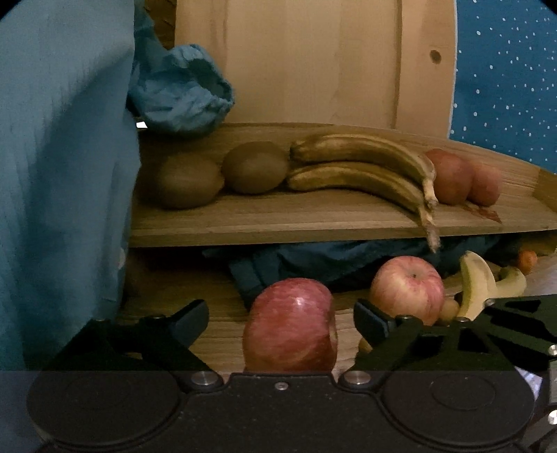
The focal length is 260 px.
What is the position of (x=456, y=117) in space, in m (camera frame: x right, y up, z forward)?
(0.249, 0.174, 0.277)

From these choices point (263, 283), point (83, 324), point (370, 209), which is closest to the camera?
point (83, 324)

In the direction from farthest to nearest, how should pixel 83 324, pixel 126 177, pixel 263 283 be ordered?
pixel 263 283 > pixel 126 177 > pixel 83 324

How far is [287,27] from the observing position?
21.3 cm

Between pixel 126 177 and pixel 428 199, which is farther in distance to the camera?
pixel 428 199

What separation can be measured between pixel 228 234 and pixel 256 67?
18.7 cm

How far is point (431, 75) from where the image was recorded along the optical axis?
0.780 feet

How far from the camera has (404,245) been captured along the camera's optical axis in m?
0.214

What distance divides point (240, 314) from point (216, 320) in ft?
0.066

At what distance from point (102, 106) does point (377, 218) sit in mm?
228

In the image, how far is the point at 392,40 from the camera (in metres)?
0.218

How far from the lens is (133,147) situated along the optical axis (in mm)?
170

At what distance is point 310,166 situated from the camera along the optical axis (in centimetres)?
24.7

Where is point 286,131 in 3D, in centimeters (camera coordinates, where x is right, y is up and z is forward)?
(0.5, 10.8, 24.4)

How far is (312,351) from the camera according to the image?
121 mm

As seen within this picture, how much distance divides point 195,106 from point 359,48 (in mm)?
196

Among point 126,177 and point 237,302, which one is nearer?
point 126,177

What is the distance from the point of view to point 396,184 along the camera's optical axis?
0.231m

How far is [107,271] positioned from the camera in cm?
13.6

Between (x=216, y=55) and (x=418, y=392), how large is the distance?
306mm

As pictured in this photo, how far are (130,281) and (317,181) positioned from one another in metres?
0.200

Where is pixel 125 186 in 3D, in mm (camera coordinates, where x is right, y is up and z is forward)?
(-110, 38, 159)

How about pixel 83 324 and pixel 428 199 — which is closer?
pixel 83 324
